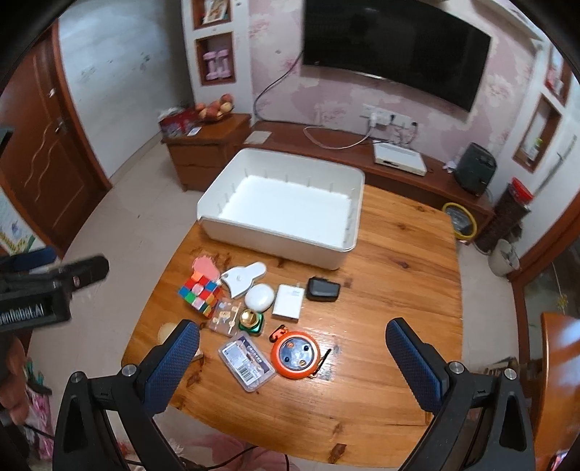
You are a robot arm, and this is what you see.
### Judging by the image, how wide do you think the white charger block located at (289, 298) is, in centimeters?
Roughly 4.4 centimeters.

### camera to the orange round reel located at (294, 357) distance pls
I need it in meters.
Roughly 0.309 meters.

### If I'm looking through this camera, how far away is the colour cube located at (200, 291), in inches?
Roughly 13.4 inches.

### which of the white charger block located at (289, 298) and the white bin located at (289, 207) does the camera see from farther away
The white bin.

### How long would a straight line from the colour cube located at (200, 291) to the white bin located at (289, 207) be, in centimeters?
Roughly 28.1 centimeters.

